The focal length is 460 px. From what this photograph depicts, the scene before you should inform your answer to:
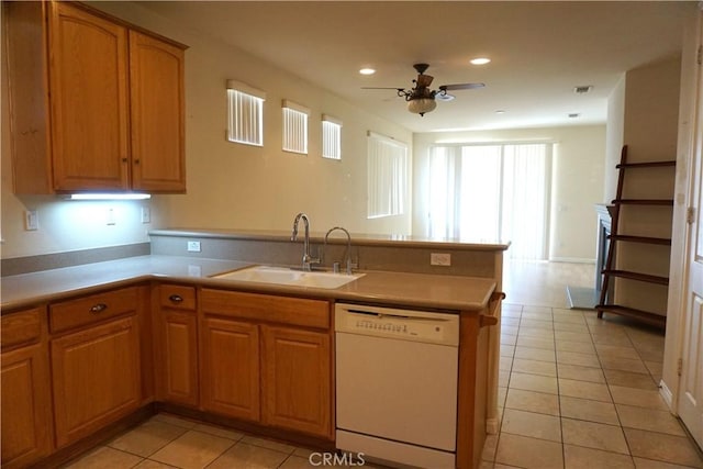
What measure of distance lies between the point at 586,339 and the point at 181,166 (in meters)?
3.84

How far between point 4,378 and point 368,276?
70.2 inches

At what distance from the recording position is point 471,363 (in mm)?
2049

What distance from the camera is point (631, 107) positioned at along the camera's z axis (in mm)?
4891

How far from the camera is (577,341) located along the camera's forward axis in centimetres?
429

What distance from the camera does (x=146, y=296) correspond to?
2.69 meters

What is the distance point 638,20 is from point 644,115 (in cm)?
169

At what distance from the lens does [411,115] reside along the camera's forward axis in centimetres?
779

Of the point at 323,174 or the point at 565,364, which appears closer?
the point at 565,364

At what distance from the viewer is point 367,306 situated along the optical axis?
7.27ft

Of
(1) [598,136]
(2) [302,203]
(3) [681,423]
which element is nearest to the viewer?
(3) [681,423]

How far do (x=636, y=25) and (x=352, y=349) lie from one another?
134 inches

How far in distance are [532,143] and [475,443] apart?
8.23m

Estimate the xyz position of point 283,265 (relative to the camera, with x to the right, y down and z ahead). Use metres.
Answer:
(-0.45, 0.20, 3.06)

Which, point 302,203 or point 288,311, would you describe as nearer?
point 288,311

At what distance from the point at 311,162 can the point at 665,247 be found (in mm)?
3908

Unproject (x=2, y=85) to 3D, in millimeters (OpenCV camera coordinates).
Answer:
(-1865, -799, 2461)

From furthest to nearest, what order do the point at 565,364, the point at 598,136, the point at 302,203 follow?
1. the point at 598,136
2. the point at 302,203
3. the point at 565,364

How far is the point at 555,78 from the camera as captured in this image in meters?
5.20

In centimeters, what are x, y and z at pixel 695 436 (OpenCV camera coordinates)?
(187, 110, 250)

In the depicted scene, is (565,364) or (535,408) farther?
(565,364)

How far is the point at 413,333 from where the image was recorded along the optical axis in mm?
2121

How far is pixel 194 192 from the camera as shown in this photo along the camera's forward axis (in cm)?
376
